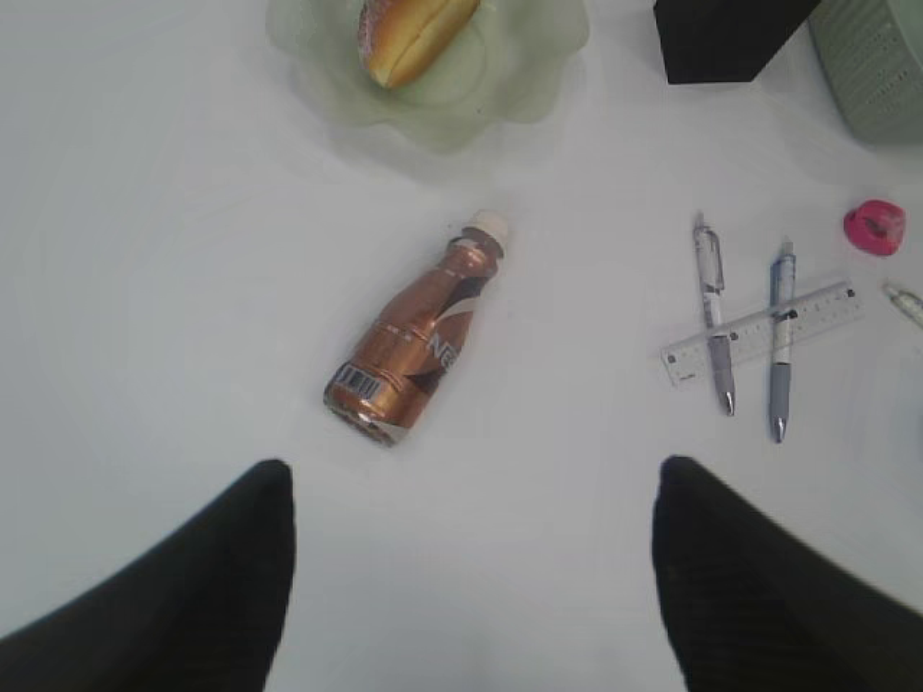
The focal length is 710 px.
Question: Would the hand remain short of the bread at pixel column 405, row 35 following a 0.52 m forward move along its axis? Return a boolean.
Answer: false

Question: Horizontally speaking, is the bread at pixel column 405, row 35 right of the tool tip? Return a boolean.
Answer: false

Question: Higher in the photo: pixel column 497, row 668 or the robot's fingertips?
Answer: the robot's fingertips

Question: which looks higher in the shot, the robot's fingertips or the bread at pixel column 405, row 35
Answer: the bread at pixel column 405, row 35

